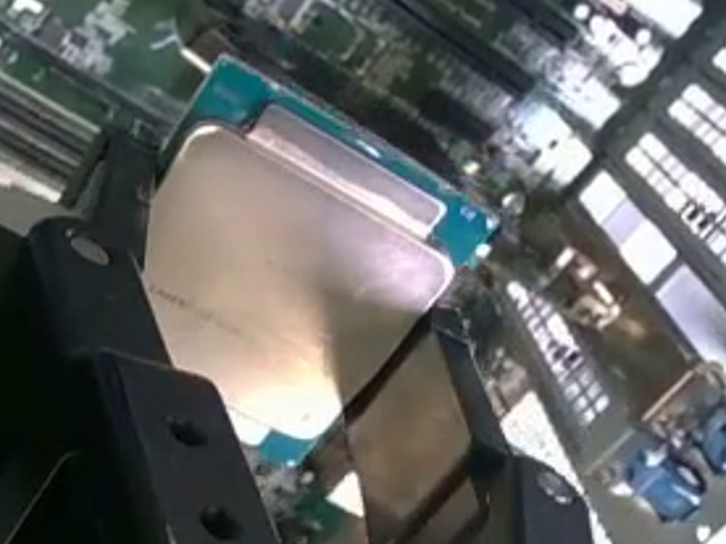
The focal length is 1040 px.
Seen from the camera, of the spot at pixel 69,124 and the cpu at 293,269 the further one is the spot at pixel 69,124.
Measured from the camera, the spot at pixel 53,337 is 96 mm away.
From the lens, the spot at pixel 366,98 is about 357 mm away.
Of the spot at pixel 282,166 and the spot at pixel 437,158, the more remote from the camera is the spot at pixel 437,158.
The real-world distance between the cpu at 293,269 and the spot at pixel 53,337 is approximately 51 mm.
